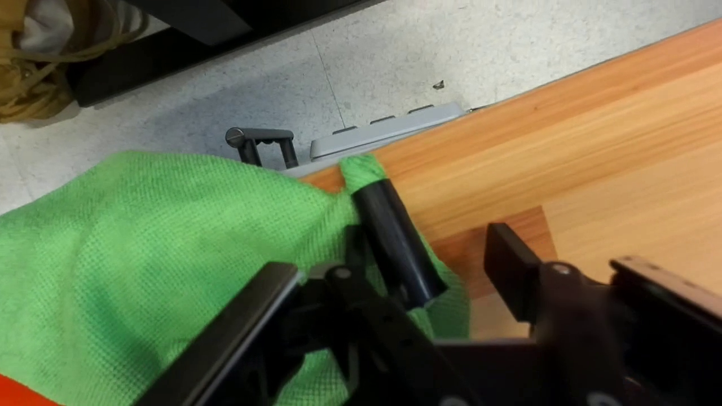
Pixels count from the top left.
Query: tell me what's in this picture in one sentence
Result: a black gripper is over a wooden surface with a green textured cloth and a short black cylinder on it, and a pale speckled floor shows beyond the edge.
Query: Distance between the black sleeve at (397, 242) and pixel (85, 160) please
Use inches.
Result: 32.4 in
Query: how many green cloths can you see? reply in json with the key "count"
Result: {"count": 1}
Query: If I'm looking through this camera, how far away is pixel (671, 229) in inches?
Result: 7.1 in
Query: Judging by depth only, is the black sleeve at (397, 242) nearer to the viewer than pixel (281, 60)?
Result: yes
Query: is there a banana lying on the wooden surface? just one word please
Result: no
